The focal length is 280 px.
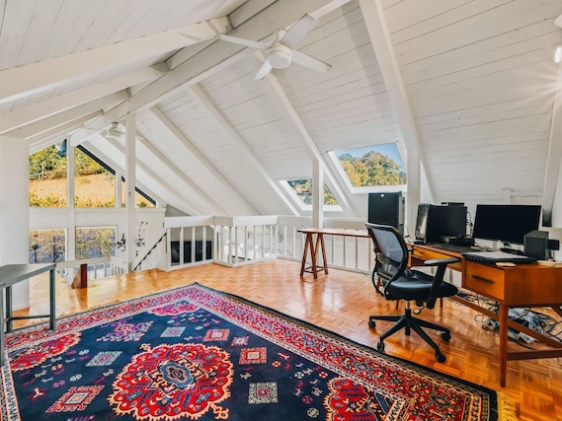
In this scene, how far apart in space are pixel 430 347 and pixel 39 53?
10.8 feet

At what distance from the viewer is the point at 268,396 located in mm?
1564

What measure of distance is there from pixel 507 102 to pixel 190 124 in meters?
4.44

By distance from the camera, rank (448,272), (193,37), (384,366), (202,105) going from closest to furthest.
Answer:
(384,366) → (193,37) → (448,272) → (202,105)

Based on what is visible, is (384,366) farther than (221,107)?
No

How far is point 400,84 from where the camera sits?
9.42 ft

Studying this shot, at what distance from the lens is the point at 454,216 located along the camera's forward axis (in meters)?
2.79

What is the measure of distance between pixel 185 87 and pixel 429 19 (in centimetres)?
274

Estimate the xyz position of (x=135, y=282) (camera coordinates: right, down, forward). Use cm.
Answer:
(-196, 97, 382)

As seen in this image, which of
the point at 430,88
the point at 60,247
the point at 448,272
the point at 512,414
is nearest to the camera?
the point at 512,414

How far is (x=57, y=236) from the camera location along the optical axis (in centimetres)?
653

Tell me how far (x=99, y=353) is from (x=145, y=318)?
1.99 ft

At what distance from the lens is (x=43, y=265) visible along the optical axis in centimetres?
237

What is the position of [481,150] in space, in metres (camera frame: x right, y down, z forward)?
(2.29, -0.69, 3.26)

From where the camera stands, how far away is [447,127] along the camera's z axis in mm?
3168

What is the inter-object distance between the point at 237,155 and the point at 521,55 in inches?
159

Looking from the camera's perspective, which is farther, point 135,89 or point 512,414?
point 135,89

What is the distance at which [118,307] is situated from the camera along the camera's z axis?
2885 millimetres

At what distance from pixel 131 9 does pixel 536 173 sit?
4116 mm

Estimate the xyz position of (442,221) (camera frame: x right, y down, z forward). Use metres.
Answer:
(1.61, 0.11, 2.83)

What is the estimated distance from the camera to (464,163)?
11.4 feet

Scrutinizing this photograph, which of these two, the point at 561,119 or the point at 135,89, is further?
the point at 135,89

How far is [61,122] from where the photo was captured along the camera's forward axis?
336 centimetres
